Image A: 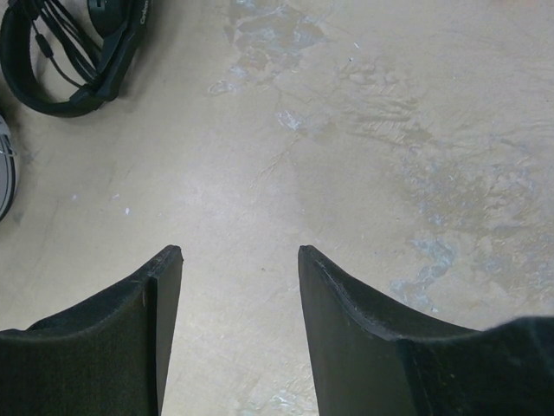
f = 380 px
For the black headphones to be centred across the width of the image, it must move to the right.
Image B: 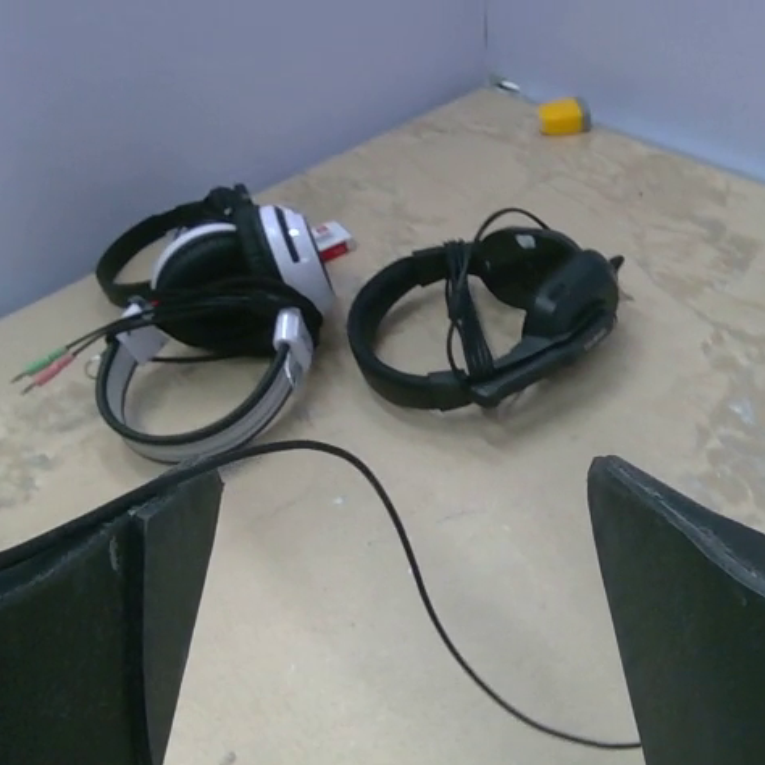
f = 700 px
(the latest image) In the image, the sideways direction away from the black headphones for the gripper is left.
